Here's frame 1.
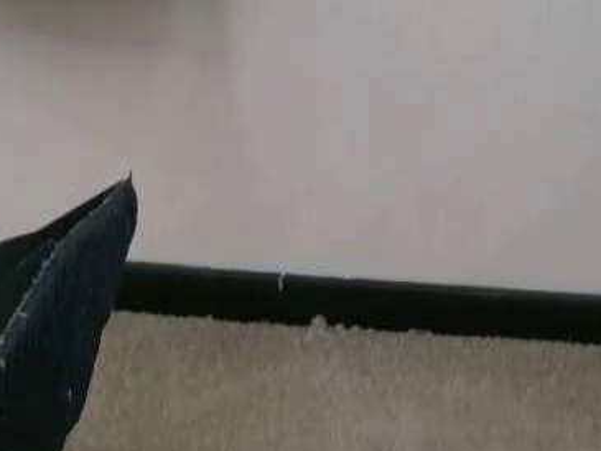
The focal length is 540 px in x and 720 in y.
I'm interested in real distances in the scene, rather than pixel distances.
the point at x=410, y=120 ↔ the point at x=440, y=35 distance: 67 millimetres.
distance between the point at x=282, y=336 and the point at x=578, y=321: 323 millimetres.
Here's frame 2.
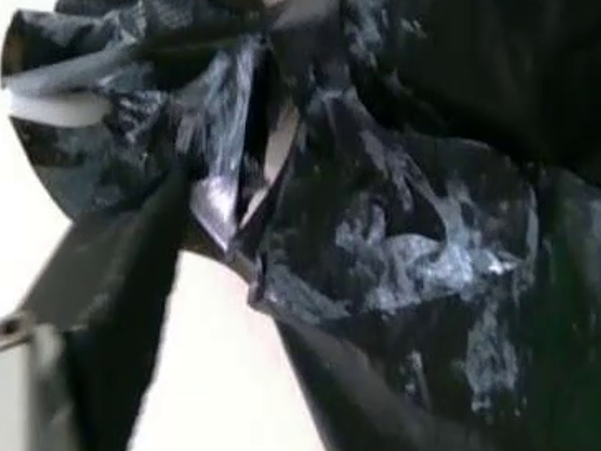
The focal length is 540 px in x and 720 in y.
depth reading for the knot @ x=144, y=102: 105 millimetres.
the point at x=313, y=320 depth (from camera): 102 millimetres.
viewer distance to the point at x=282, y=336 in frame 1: 591 millimetres.
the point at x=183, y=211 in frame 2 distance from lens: 107 millimetres.
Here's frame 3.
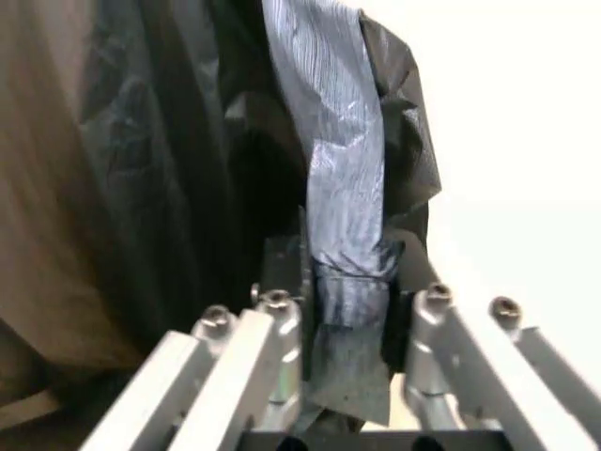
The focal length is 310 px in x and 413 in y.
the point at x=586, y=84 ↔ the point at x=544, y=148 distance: 39 millimetres.
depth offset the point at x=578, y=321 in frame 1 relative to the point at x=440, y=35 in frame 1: 107 millimetres.
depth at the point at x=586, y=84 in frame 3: 214 millimetres.
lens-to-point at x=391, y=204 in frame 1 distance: 547 millimetres.
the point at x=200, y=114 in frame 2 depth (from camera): 104 millimetres.
